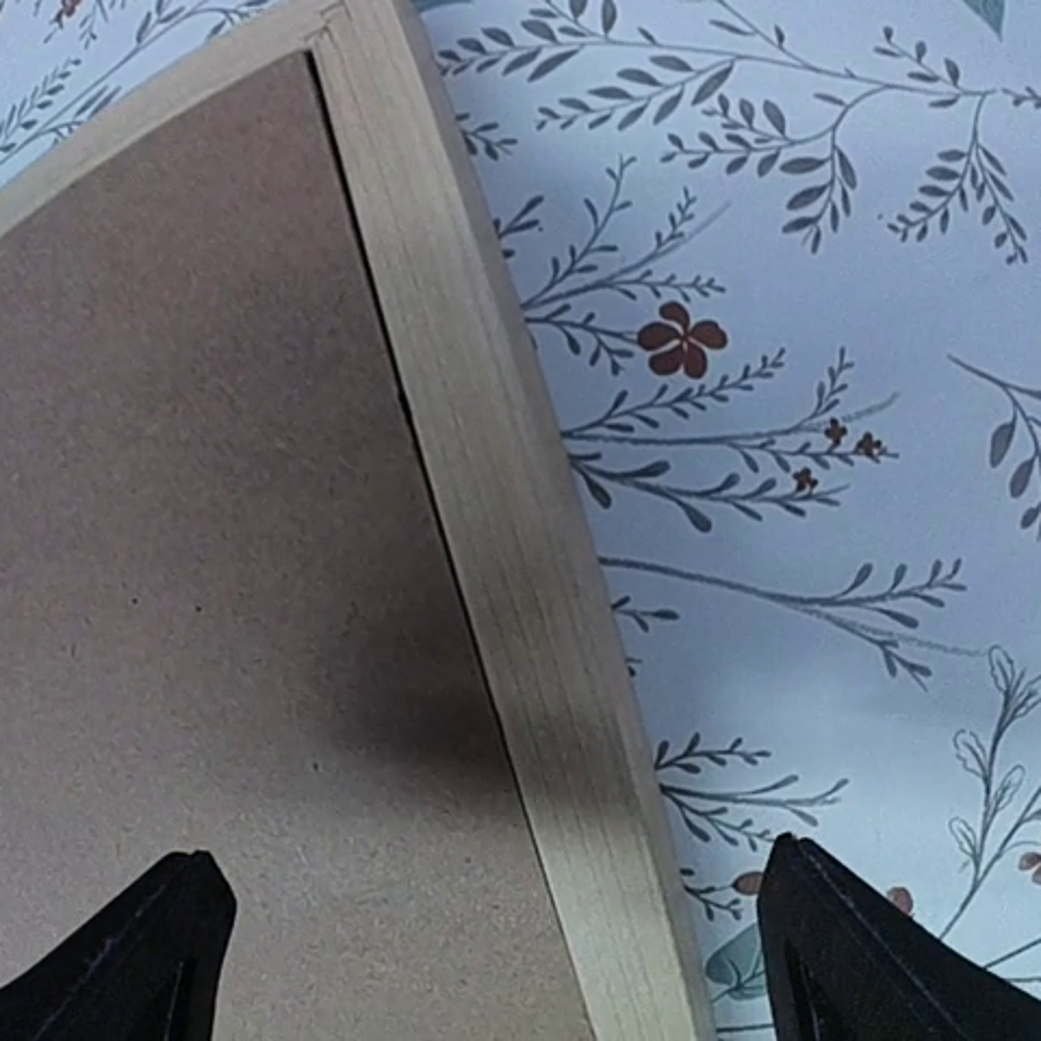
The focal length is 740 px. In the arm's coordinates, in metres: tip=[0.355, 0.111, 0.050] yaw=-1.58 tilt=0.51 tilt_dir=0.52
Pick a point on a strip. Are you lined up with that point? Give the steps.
Strip: at (495, 543)
Going straight down, the gripper lands at: (531, 821)
Offset right in the picture ≈ -0.005 m
Offset up in the picture ≈ 0.048 m
Picture right, in the arm's axes = (cos(yaw), sin(yaw)) = (cos(-1.58), sin(-1.58)) = (-0.009, -1.000)
Picture up, in the arm's axes = (-sin(yaw), cos(yaw)) = (1.000, -0.009)
Move = offset right × picture right + offset up × picture up = -0.005 × (-0.009, -1.000) + 0.048 × (1.000, -0.009) = (0.048, 0.005) m
Target = tip + move = (0.355, 0.111) + (0.048, 0.005) = (0.403, 0.116) m
Length of the move = √(0.048² + 0.005²) = 0.048 m
Lined up (within 0.02 m)? 0.048 ≥ 0.02, so no
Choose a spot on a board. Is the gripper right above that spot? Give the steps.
Board: at (107, 543)
Going straight down, the gripper lands at: (531, 821)
Offset right in the picture ≈ -0.090 m
Offset up in the picture ≈ 0.048 m
Picture right, in the arm's axes = (cos(yaw), sin(yaw)) = (cos(-1.58), sin(-1.58)) = (-0.009, -1.000)
Picture up, in the arm's axes = (-sin(yaw), cos(yaw)) = (1.000, -0.009)
Move = offset right × picture right + offset up × picture up = -0.090 × (-0.009, -1.000) + 0.048 × (1.000, -0.009) = (0.049, 0.090) m
Target = tip + move = (0.355, 0.111) + (0.049, 0.090) = (0.404, 0.201) m
Length of the move = √(0.049² + 0.090²) = 0.102 m
Lined up (within 0.02 m)? 0.102 ≥ 0.02, so no
